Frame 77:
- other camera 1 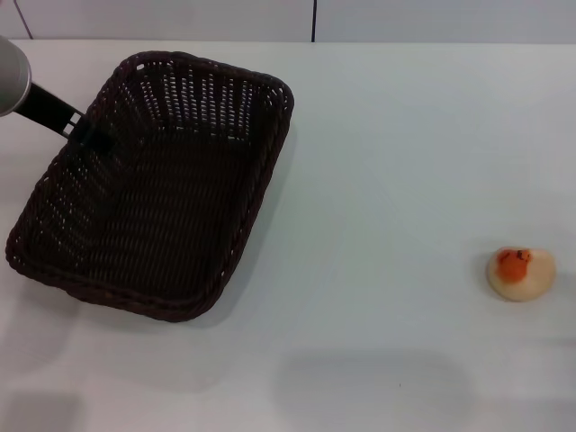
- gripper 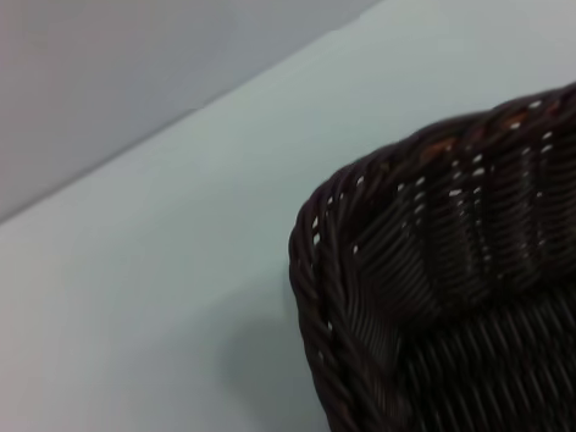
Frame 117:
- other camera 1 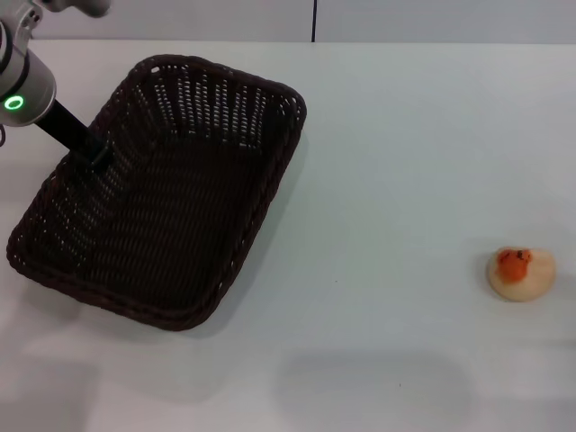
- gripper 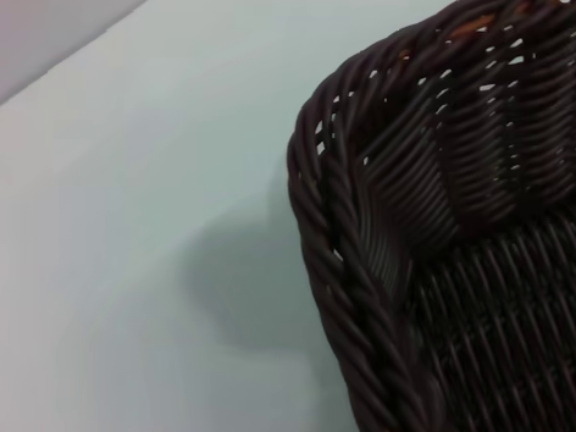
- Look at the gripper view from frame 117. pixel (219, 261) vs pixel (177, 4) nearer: pixel (219, 261)
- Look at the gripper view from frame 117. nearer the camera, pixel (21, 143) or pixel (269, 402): pixel (269, 402)
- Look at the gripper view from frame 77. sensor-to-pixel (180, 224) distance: 46.1 cm
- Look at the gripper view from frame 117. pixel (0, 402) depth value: 36.3 cm
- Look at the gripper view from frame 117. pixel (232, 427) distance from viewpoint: 34.1 cm
